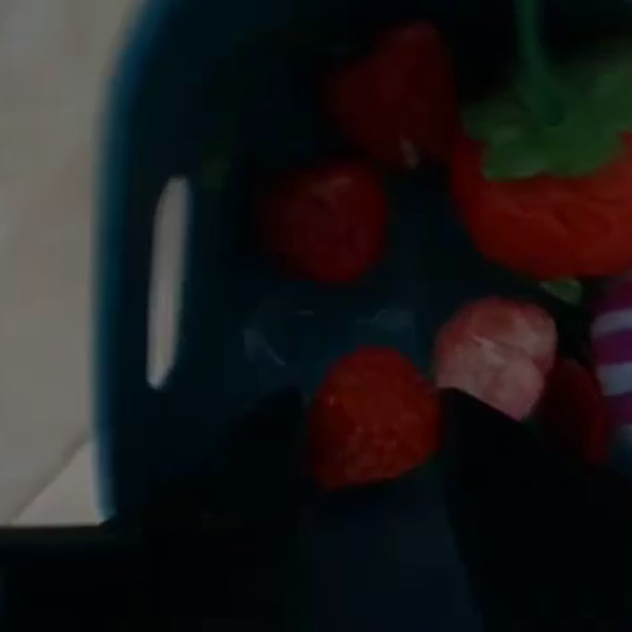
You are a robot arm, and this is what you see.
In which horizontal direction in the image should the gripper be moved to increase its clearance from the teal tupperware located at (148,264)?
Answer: right
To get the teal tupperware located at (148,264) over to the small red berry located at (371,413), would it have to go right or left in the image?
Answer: right
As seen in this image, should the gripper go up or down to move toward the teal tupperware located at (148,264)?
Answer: up
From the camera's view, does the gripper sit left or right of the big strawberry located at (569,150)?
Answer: left
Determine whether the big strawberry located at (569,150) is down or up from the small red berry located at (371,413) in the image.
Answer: up
